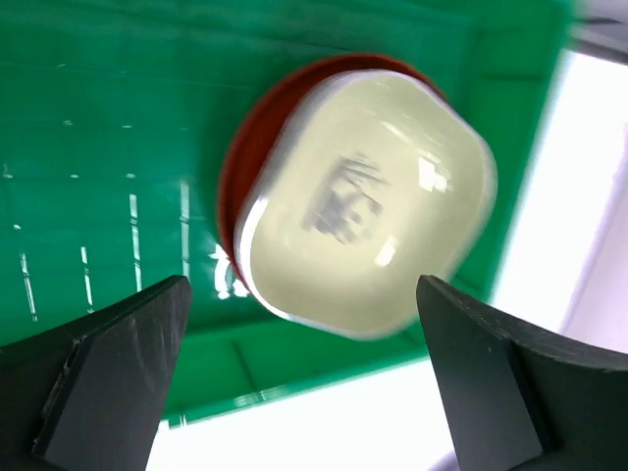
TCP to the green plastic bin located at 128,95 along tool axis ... 10 centimeters
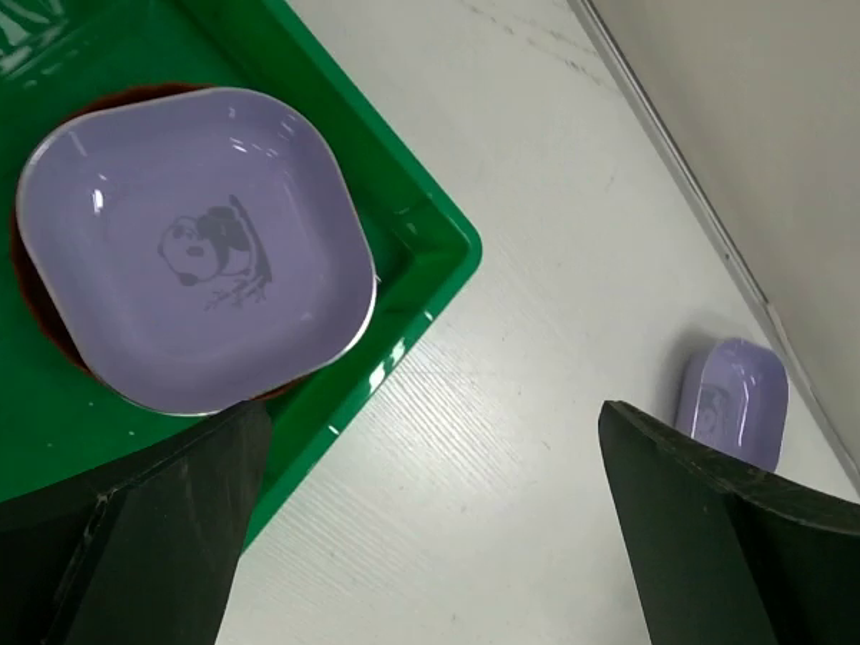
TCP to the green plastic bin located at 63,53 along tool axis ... 21 centimeters
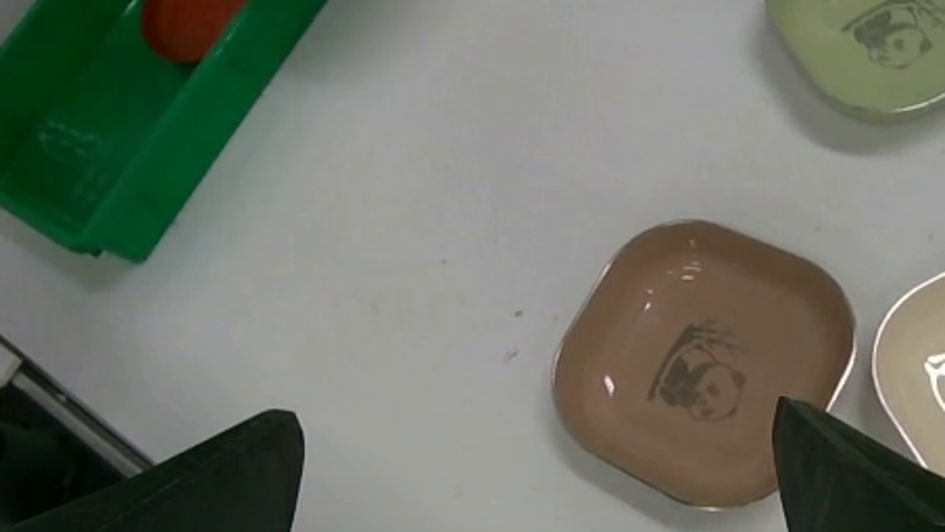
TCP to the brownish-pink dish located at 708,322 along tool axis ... 21 centimeters
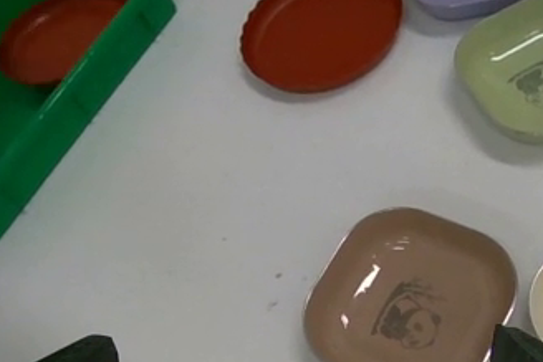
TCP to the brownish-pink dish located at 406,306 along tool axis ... 22 centimeters
